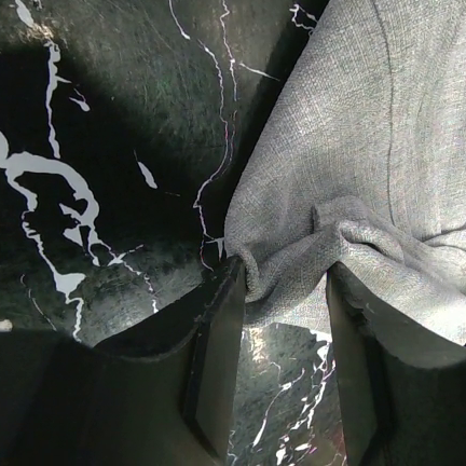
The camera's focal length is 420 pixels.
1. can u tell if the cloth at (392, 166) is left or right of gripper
right
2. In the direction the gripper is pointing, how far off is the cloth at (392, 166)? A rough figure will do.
7cm
